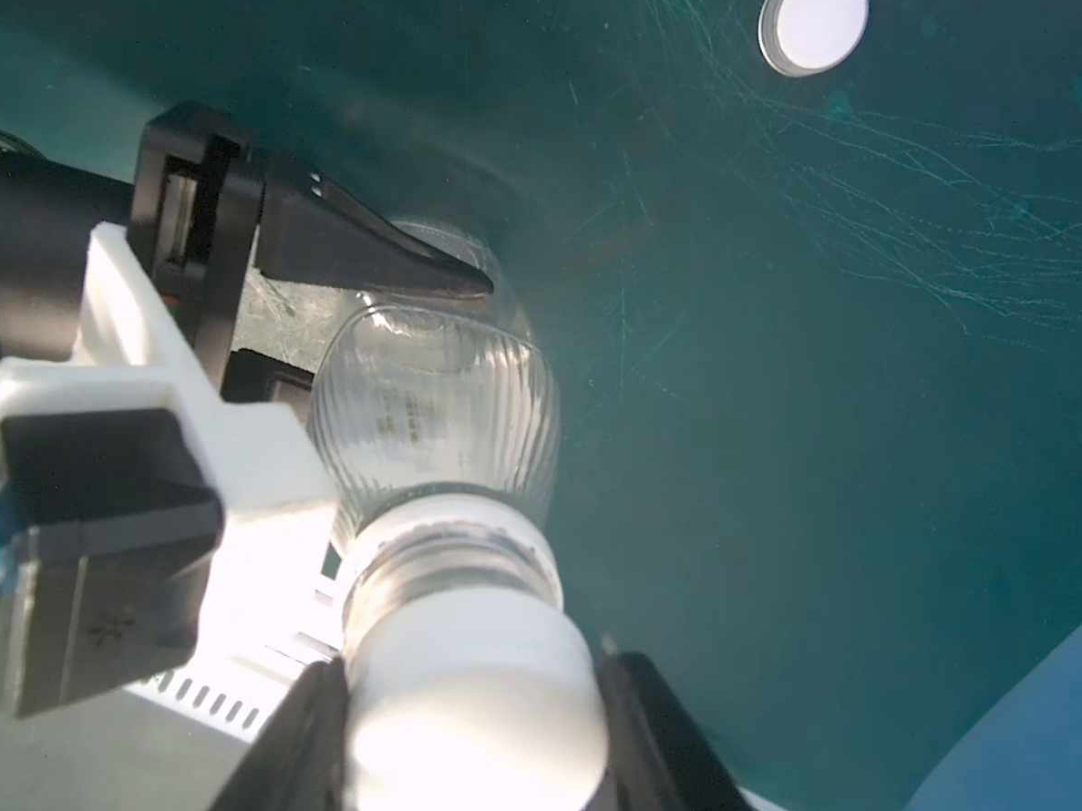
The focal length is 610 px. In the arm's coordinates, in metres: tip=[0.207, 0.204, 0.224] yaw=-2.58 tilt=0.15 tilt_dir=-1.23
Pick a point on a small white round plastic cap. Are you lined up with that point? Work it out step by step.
Small white round plastic cap: at (477, 744)
Spot straight below the gripper: (457, 310)
Offset right in the image ≈ -0.002 m
Offset up in the image ≈ 0.004 m
Image right, in the arm's axes = (cos(yaw), sin(yaw)) = (cos(-2.58), sin(-2.58)) = (-0.846, -0.533)
Image up, in the arm's axes = (-sin(yaw), cos(yaw)) = (0.533, -0.846)
Move = offset right · image right + offset up · image up = -0.002 · (-0.846, -0.533) + 0.004 · (0.533, -0.846) = (0.004, -0.002) m
New position = tip + move = (0.207, 0.204) + (0.004, -0.002) = (0.211, 0.202) m
Length of the move = √(0.004² + (-0.002)²) = 0.004 m
Lined up (within 0.02 m)? 0.004 < 0.02, so yes
